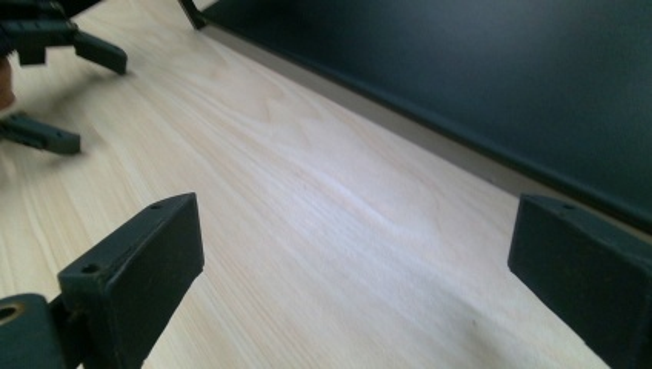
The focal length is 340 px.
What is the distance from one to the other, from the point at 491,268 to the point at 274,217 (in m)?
0.110

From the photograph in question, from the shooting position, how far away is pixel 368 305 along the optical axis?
148 millimetres

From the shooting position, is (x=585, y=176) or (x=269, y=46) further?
(x=269, y=46)

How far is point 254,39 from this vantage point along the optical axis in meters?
0.282

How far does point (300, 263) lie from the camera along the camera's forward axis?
0.166m

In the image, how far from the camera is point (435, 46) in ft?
0.769

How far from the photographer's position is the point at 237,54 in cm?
29.3

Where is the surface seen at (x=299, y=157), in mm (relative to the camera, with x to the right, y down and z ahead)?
(-16, -16, 208)

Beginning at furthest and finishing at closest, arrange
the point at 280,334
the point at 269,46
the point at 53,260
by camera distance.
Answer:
1. the point at 269,46
2. the point at 53,260
3. the point at 280,334

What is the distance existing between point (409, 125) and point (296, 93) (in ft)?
0.291

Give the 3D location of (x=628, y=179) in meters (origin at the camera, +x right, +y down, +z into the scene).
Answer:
(0.140, -0.002, 0.154)

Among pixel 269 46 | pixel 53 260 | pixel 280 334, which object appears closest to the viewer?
pixel 280 334

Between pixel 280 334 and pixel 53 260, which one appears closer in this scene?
pixel 280 334

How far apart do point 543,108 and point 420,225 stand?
0.102 metres

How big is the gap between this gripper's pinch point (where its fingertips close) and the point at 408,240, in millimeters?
63

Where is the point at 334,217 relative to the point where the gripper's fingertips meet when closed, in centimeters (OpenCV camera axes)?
(-0.4, 1.1, 6.5)

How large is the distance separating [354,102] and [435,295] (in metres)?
0.136

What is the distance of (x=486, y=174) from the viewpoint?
0.176 metres

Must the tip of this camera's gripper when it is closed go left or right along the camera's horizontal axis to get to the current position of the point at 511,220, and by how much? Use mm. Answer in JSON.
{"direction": "right", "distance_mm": 80}

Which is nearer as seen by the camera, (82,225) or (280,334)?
(280,334)

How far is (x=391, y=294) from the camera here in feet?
0.489

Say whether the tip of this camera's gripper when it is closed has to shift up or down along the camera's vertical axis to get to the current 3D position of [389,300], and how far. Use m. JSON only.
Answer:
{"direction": "down", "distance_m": 0.045}

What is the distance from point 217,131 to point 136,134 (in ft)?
0.228

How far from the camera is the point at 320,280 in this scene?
15.9cm

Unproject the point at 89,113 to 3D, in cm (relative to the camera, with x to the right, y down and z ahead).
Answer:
(-20.2, -6.1, 28.5)

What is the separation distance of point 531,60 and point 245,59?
0.706 feet

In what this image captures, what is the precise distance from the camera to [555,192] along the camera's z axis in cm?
16.3
